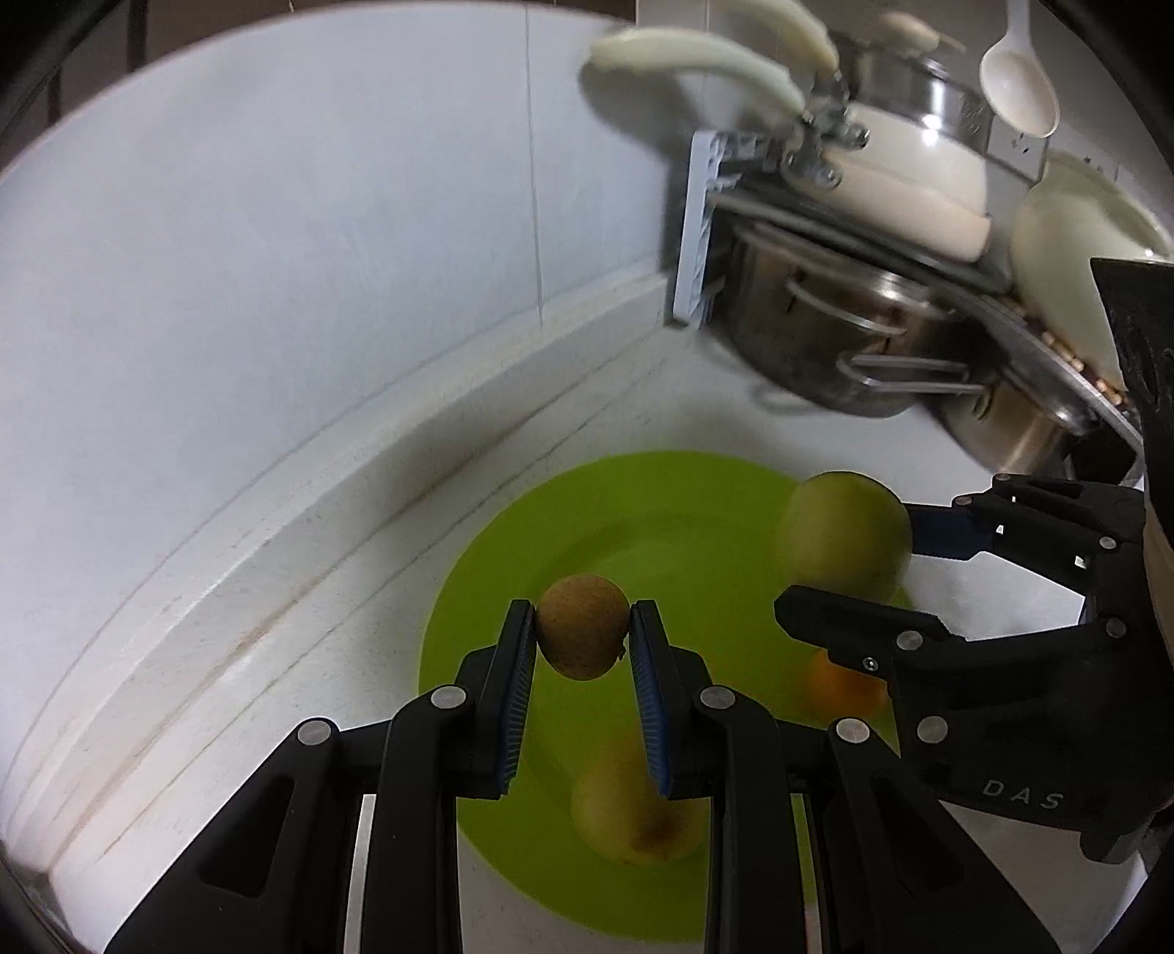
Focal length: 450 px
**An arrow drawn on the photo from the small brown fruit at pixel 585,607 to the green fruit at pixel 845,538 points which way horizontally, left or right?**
right

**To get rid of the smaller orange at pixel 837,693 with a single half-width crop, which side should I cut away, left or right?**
right

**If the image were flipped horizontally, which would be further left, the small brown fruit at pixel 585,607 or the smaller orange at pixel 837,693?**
the smaller orange

